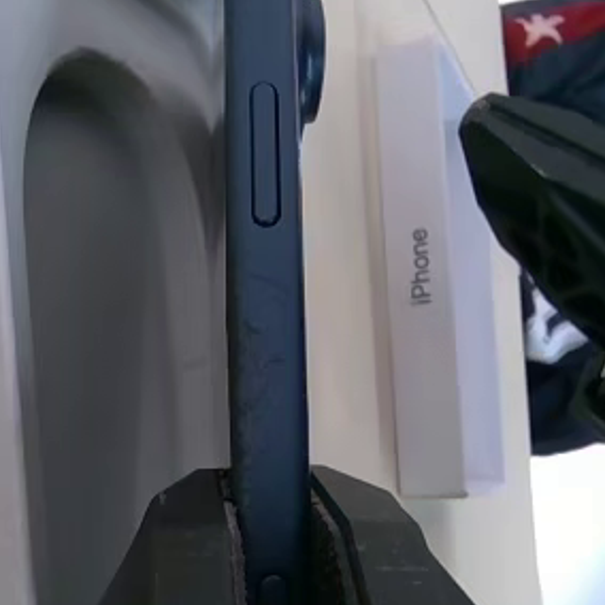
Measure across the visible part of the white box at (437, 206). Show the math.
Actual size ≈ 17.3 cm
Edge pixels: (427, 37), (454, 494)
Size in the image = √((454 − 427)² + (494 − 37)²) = 458 px
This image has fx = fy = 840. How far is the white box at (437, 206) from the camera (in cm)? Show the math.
Distance from the camera = focal length × actual size / size in the image = 840 × 17.3 / 458 = 31.7 cm
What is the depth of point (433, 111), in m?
0.312
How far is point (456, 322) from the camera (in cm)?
32.0
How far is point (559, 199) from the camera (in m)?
0.149
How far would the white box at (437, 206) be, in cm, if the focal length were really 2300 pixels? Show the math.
Distance from the camera = focal length × actual size / size in the image = 2300 × 17.3 / 458 = 86.9 cm
